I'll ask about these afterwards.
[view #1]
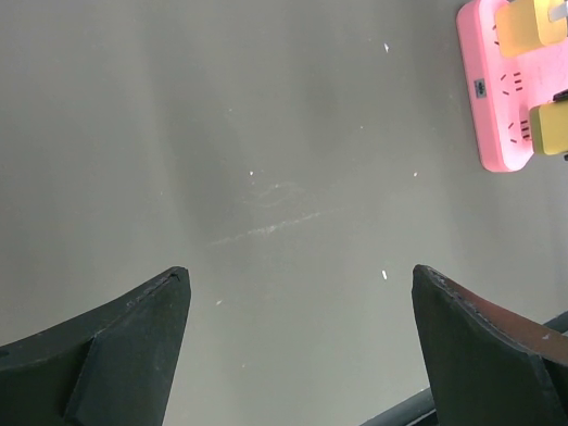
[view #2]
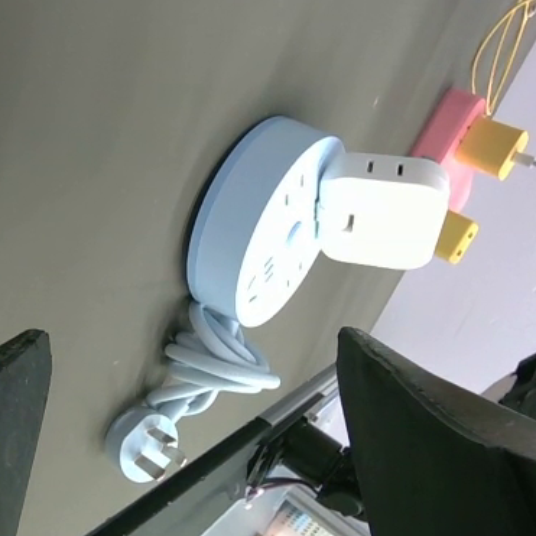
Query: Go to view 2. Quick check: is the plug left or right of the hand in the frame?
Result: left
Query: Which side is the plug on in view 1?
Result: right
